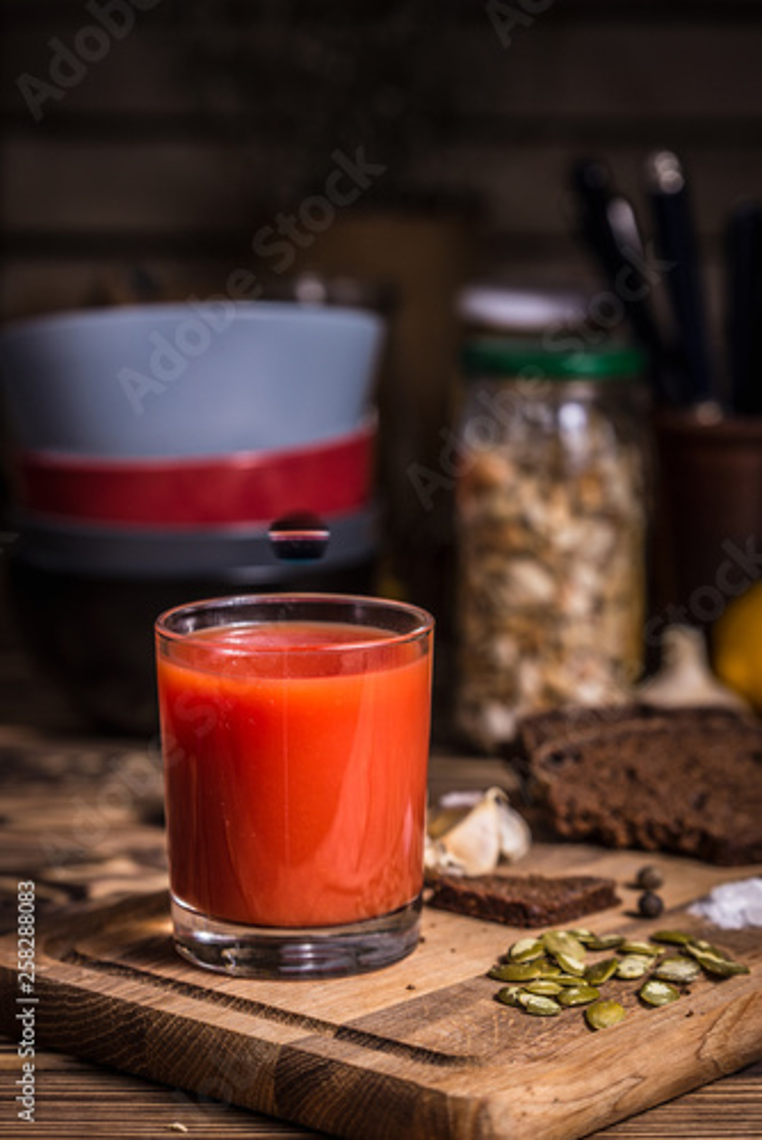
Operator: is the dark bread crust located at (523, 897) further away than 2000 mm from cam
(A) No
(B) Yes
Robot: A
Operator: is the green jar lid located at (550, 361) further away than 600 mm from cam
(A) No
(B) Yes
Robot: B
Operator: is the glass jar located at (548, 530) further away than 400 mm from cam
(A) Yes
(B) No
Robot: A
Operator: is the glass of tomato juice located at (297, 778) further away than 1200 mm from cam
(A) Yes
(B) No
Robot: B
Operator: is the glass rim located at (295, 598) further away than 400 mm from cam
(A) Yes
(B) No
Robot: A
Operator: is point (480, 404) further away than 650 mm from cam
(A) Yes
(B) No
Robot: A
